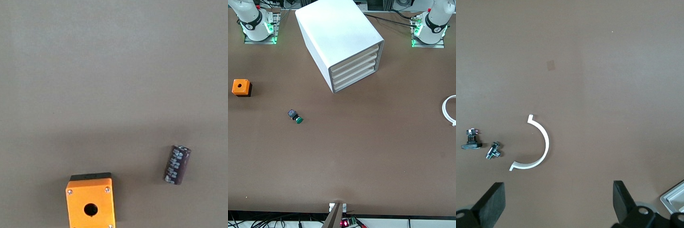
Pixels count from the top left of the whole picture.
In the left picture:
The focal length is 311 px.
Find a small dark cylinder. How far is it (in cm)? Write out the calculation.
Location: (177, 164)
Edges: (171, 184), (182, 146)
Size in the image = √((182 - 171)² + (184 - 146)²) = 40 px
True size ≈ 6.6 cm
Depth = focal length · true size / size in the image = 311 · 6.6 / 40 = 51.3 cm
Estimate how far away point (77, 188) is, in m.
0.480
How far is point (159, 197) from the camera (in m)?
0.551
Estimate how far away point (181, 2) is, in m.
0.485
